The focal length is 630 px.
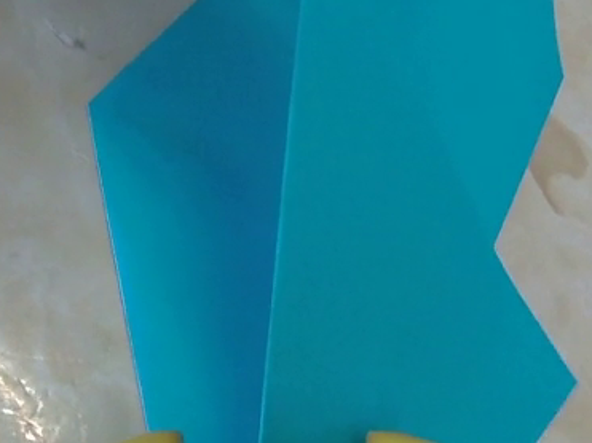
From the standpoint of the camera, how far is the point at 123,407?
0.384ft

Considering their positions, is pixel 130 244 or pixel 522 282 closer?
pixel 130 244

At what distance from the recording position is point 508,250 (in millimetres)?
164

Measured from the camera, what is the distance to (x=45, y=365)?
0.379 feet

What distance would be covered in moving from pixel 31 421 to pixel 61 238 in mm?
36

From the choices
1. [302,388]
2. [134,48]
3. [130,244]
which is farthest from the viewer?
[134,48]

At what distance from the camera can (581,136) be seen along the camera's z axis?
7.53 inches

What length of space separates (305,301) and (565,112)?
0.132 metres

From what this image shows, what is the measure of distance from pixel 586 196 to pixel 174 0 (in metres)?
0.126

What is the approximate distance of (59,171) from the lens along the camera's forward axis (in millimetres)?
132

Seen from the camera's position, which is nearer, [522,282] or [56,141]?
[56,141]

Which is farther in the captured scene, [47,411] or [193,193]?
[193,193]

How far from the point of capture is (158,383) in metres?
0.120

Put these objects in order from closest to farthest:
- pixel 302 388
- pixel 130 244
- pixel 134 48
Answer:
pixel 302 388 < pixel 130 244 < pixel 134 48

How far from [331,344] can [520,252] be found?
0.084m

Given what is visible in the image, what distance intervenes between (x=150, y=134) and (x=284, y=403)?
0.240 ft

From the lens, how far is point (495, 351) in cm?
13.6

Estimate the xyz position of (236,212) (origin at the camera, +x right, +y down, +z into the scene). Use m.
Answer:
(-0.013, -0.002, 0.137)

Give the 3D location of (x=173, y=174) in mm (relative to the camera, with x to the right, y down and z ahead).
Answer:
(-27, -10, 139)

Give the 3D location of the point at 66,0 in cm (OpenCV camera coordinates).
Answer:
(-5.6, -5.4, 15.0)

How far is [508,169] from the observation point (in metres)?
0.170

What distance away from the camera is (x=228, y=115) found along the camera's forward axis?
0.150 meters

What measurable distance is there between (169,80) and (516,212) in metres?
0.097
